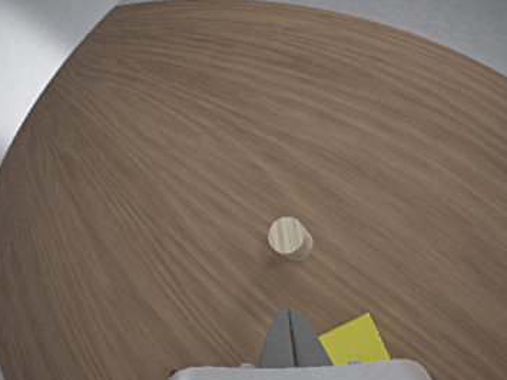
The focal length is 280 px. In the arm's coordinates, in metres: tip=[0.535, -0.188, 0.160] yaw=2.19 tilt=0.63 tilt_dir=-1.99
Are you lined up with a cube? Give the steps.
Cube: pixel (354, 343)
Where the gripper would land if lowered vertically: (328, 309)
Gap right in the image ≈ 0.029 m
Gap up in the image ≈ -0.029 m
Image right, in the arm's axes = (cos(yaw), sin(yaw)) = (cos(2.19), sin(2.19)) = (-0.580, 0.814)
Image up, in the arm's axes = (-sin(yaw), cos(yaw)) = (-0.814, -0.580)
Move = gap right · image right + gap up · image up = 0.029 · (-0.580, 0.814) + (-0.029) · (-0.814, -0.580) = (0.007, 0.040) m
Goal = tip + move = (0.535, -0.188) + (0.007, 0.040) = (0.542, -0.148) m
Length of the move = √(0.007² + 0.040²) = 0.041 m
Lined up (within 0.02 m)? 0.041 ≥ 0.02, so no
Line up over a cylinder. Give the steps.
Cylinder: pixel (290, 238)
Where the gripper would land if lowered vertically: (328, 309)
Gap right in the image ≈ -0.028 m
Gap up in the image ≈ 0.067 m
Image right, in the arm's axes = (cos(yaw), sin(yaw)) = (cos(2.19), sin(2.19)) = (-0.580, 0.814)
Image up, in the arm's axes = (-sin(yaw), cos(yaw)) = (-0.814, -0.580)
Move = gap right · image right + gap up · image up = -0.028 · (-0.580, 0.814) + 0.067 · (-0.814, -0.580) = (-0.038, -0.062) m
Goal = tip + move = (0.535, -0.188) + (-0.038, -0.062) = (0.497, -0.250) m
Length of the move = √((-0.038)² + (-0.062)²) = 0.073 m
Lined up before moving (within 0.02 m)? 0.073 ≥ 0.02, so no
